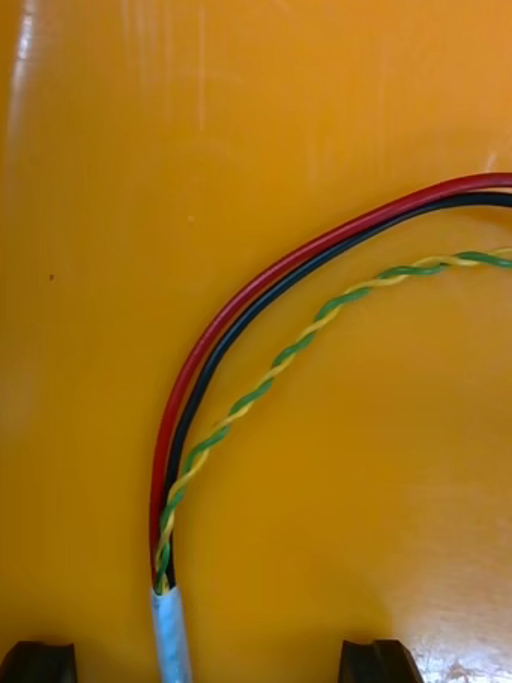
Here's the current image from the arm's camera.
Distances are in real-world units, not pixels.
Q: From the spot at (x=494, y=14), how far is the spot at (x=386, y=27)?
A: Roughly 0.015 m
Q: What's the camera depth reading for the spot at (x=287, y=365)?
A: Roughly 0.091 m
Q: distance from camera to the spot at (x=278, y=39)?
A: Roughly 0.084 m
